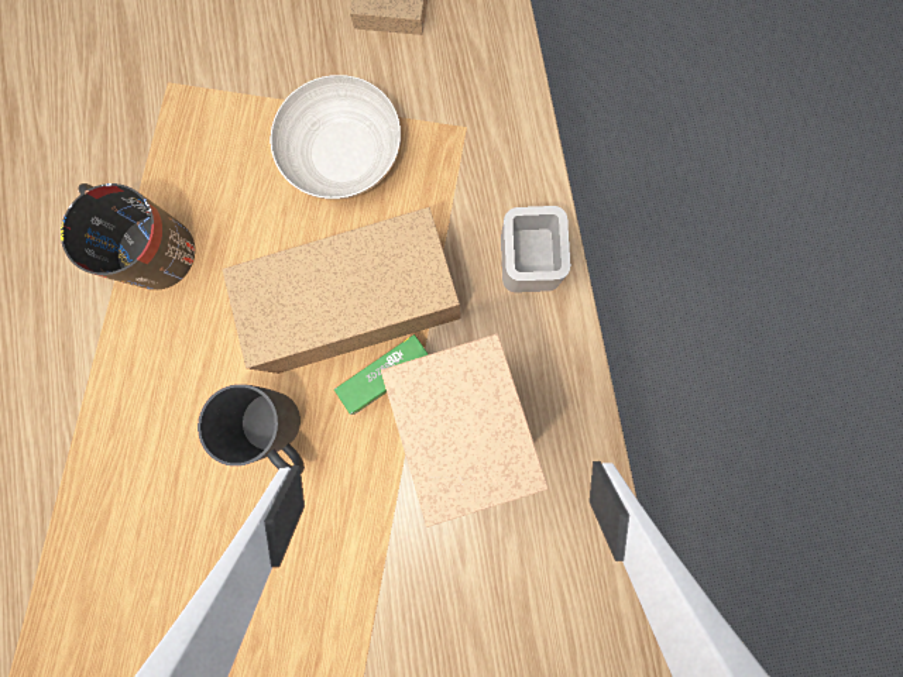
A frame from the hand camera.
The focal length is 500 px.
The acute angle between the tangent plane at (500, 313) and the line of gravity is 90°.
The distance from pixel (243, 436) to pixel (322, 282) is 199 millimeters.
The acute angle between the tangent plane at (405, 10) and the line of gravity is 88°.
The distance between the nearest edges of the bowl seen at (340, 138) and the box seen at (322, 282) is 56 millimeters.
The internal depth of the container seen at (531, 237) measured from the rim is 45 millimeters.
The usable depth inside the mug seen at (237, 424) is 78 millimeters.
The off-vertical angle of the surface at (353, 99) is 48°.
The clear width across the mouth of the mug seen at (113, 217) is 91 millimeters.
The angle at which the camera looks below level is 82°.
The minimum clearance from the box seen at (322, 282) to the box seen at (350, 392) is 6 millimeters.
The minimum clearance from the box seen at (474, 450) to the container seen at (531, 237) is 79 millimeters.
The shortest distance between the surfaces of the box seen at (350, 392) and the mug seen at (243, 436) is 47 millimeters.
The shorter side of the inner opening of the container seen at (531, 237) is 48 millimeters.
